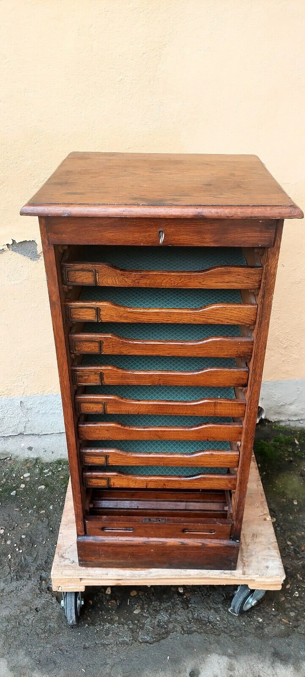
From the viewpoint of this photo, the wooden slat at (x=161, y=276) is 1.36 m away.
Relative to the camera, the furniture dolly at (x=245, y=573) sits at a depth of 1.73 m.
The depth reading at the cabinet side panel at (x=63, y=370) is 1.45 m.
